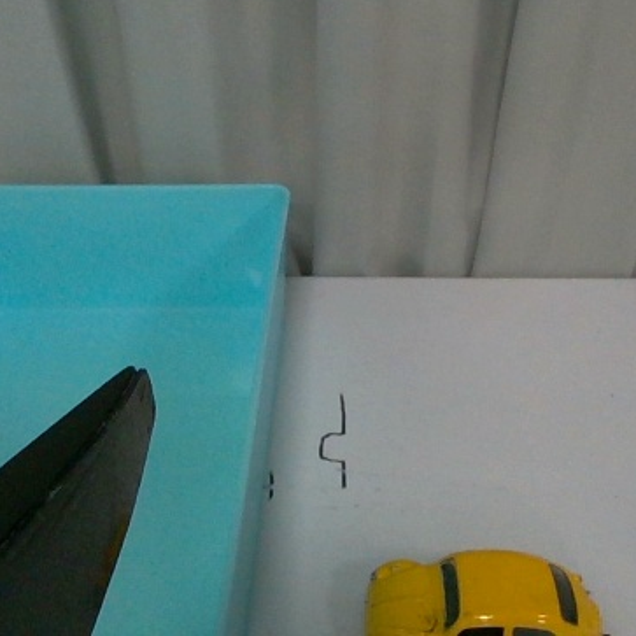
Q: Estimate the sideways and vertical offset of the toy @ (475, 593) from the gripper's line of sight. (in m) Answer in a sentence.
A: Depth aside, aligning with the toy @ (475, 593) needs a move of 0.041 meters to the right and 0.216 meters down.
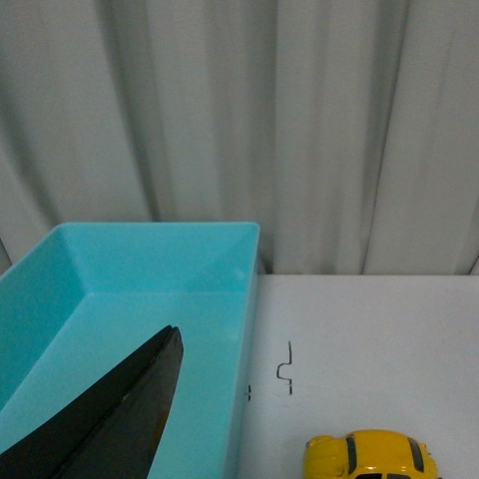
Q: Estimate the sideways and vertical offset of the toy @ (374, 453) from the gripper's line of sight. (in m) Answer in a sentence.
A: Depth aside, aligning with the toy @ (374, 453) needs a move of 0.047 meters to the right and 0.215 meters down.
